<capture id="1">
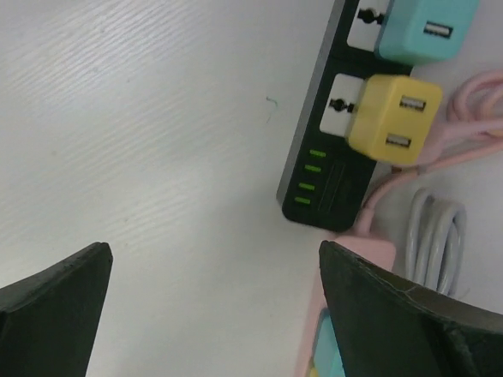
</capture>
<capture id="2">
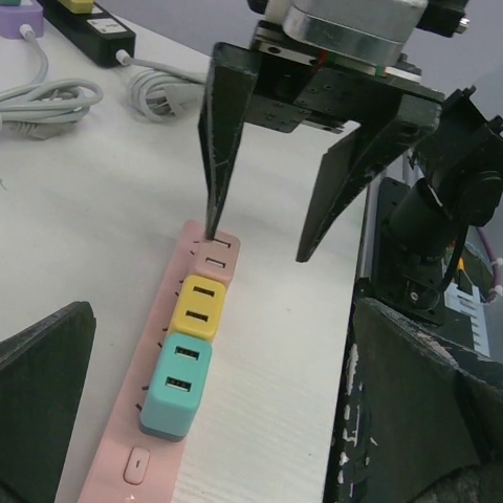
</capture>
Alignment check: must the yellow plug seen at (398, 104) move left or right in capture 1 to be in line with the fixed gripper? left
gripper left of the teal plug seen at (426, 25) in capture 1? Yep.
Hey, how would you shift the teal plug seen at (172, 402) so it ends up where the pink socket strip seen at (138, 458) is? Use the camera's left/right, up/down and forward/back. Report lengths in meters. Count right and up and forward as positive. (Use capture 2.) (-0.020, -0.036, +0.020)
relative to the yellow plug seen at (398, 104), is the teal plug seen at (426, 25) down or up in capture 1 up
